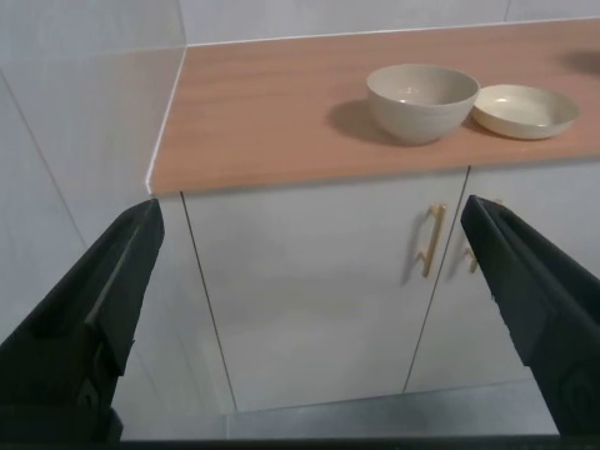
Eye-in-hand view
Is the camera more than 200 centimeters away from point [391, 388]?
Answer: No.
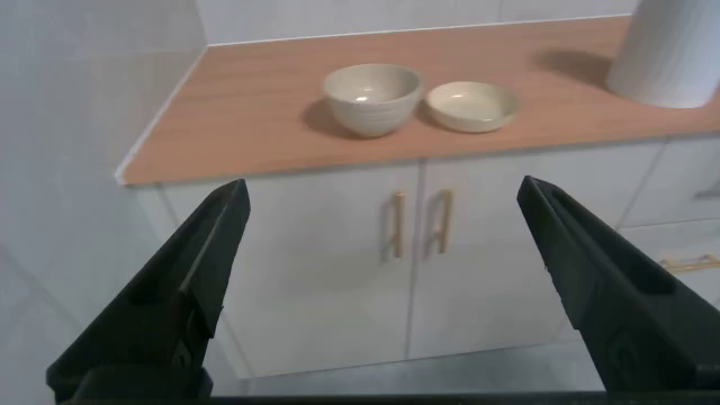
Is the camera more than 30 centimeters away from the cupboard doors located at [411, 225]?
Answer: Yes.
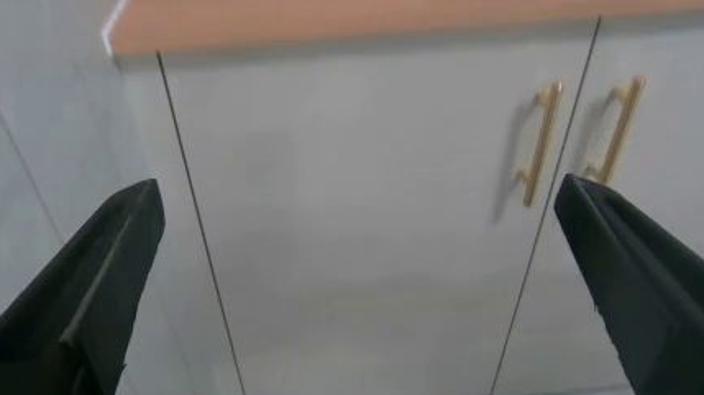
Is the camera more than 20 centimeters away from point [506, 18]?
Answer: Yes.
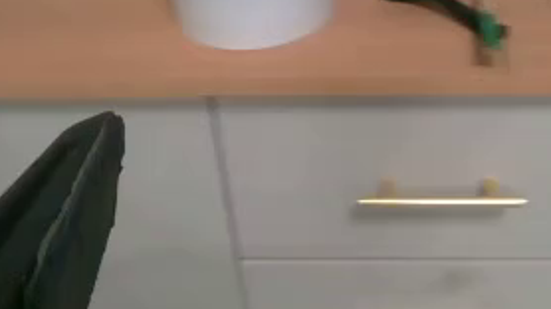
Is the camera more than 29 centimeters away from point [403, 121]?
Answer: Yes.
